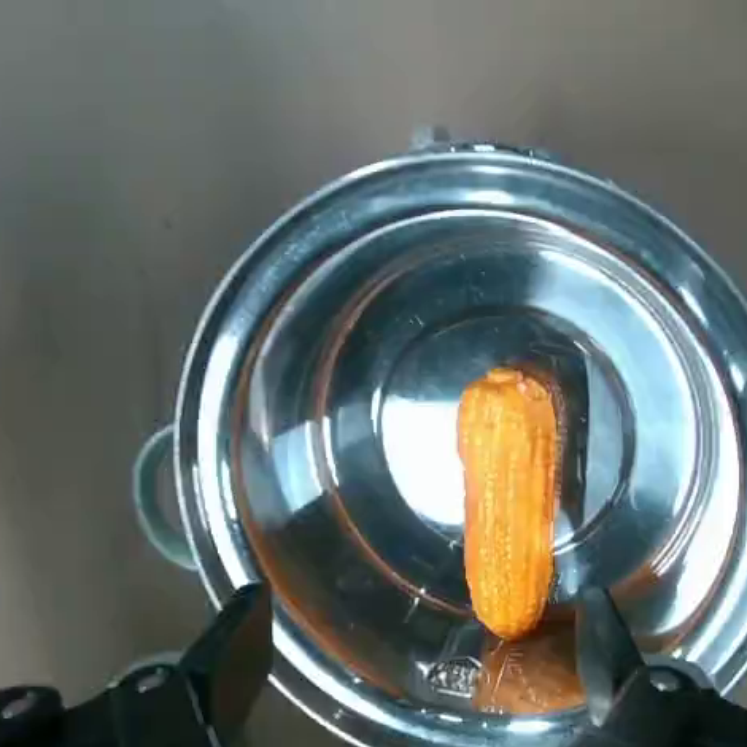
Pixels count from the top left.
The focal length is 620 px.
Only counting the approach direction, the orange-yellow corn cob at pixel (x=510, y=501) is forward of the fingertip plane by 11.8 cm.
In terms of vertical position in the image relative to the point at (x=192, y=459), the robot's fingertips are further down.
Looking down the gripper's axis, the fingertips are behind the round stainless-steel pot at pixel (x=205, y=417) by 10.2 cm.
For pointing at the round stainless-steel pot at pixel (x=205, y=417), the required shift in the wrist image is up.
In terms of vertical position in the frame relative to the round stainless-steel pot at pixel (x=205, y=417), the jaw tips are further down.
